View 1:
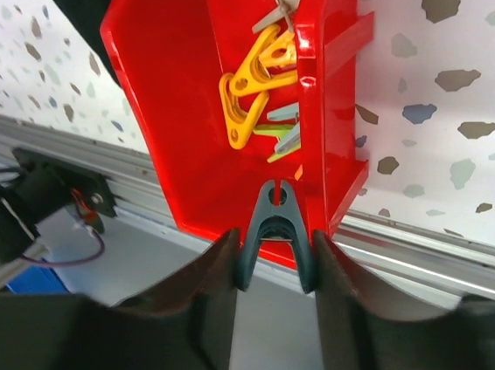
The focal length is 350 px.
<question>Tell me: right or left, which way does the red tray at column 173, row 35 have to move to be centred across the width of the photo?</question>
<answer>right</answer>
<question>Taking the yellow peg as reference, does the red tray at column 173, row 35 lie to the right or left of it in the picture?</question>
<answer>left</answer>
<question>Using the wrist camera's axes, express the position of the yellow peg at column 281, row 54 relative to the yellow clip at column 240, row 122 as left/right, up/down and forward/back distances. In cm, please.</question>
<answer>right by 2.9 cm / up by 3.2 cm / back by 4.2 cm</answer>
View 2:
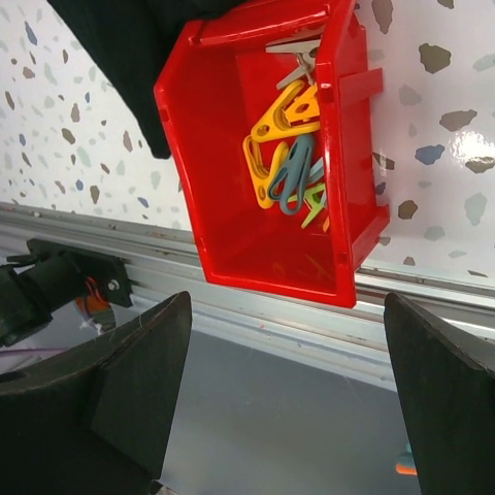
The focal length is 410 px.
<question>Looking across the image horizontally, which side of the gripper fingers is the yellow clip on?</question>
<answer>left</answer>
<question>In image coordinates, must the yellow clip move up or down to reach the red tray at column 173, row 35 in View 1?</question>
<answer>up</answer>
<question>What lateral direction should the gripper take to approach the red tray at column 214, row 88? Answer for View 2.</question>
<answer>left</answer>
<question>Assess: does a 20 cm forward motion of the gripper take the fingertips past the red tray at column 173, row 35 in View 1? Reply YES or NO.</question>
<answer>YES</answer>
